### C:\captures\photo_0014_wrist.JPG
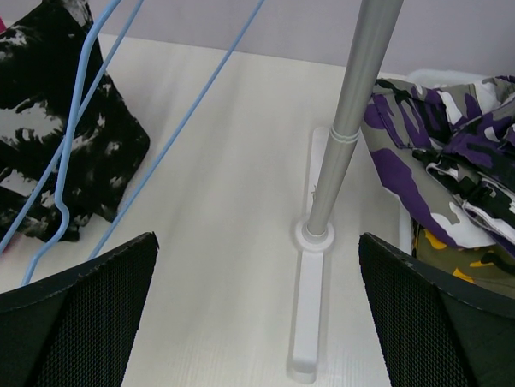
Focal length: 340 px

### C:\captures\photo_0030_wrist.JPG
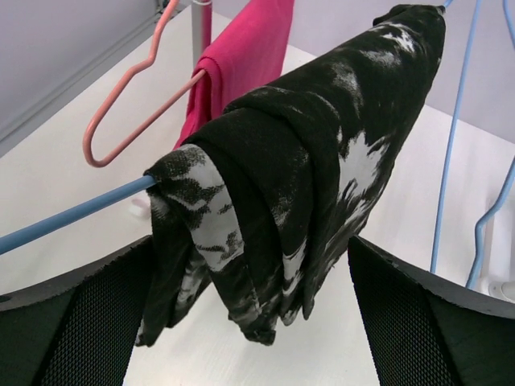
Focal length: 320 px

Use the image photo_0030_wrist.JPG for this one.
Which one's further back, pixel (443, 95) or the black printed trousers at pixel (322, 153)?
pixel (443, 95)

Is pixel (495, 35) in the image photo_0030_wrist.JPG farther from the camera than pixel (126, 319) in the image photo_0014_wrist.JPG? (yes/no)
yes

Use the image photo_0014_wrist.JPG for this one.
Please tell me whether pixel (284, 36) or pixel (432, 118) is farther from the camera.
pixel (284, 36)

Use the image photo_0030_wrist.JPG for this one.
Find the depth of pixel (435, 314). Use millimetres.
76

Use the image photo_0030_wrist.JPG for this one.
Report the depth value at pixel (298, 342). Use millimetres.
422

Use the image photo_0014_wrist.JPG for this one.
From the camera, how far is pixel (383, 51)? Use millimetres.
188

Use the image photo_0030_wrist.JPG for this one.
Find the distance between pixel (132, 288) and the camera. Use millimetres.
118

